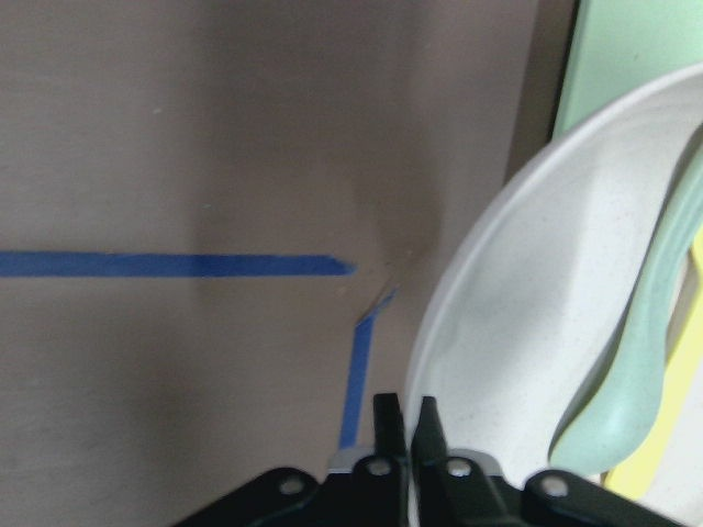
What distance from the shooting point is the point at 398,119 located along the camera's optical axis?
0.24 metres

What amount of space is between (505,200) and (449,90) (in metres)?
0.11

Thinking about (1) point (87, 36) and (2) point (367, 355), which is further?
(2) point (367, 355)

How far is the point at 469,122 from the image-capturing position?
0.820ft

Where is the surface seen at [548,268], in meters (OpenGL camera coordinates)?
(0.063, -0.002, -0.168)

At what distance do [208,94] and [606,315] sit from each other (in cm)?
17.5

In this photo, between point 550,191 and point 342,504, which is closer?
point 342,504

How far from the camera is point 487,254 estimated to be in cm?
15.5

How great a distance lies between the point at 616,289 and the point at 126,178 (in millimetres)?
190

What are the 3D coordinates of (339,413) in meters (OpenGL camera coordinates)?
(-0.009, -0.079, -0.266)

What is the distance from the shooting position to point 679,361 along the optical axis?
215mm

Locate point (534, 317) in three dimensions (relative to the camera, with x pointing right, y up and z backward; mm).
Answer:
(60, -19, -173)

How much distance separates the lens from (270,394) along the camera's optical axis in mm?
249

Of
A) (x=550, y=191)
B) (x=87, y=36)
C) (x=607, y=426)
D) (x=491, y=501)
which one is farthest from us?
(x=607, y=426)

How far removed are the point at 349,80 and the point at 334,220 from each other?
6.2 cm

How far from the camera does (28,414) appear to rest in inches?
8.27

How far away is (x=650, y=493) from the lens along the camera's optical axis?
0.25 m

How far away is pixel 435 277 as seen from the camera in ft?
0.87

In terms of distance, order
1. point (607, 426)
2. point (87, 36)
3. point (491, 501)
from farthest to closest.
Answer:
point (607, 426), point (87, 36), point (491, 501)

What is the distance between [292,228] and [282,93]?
0.192 feet

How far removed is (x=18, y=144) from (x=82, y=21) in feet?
0.17

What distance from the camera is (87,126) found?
0.19m
